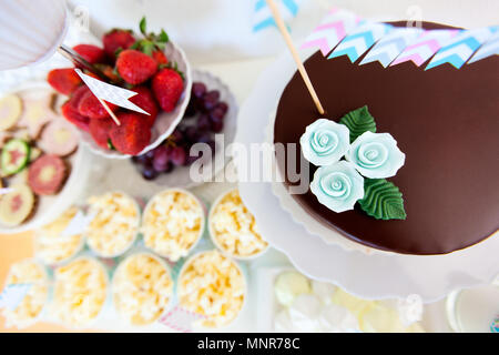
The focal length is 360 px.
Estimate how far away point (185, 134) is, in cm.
47.1
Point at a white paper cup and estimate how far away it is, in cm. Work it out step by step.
Position in the image: (241, 272)
Endpoints: (185, 262), (244, 308)
Apparent size = √((244 − 185)² + (308 − 262)²) = 75 px
Real size ≈ 9.6 cm
Depth = focal length × real size ÷ apparent size = 360 × 9.6 ÷ 75 = 46.1 cm
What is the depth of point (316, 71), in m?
0.358
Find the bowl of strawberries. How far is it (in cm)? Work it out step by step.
Position in the image: (133, 74)
Endpoints: (80, 131), (180, 48)
Apparent size = √((180 − 80)² + (131 − 48)²) = 130 px
Real size ≈ 14.0 cm
Depth = focal length × real size ÷ apparent size = 360 × 14.0 ÷ 130 = 38.8 cm
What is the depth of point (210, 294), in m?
0.441
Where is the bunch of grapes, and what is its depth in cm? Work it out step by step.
Position in the image: (186, 133)
Endpoints: (146, 179), (219, 92)
Apparent size = √((219 − 146)² + (179 − 92)²) = 114 px
Real size ≈ 14.9 cm
Depth = focal length × real size ÷ apparent size = 360 × 14.9 ÷ 114 = 47.1 cm
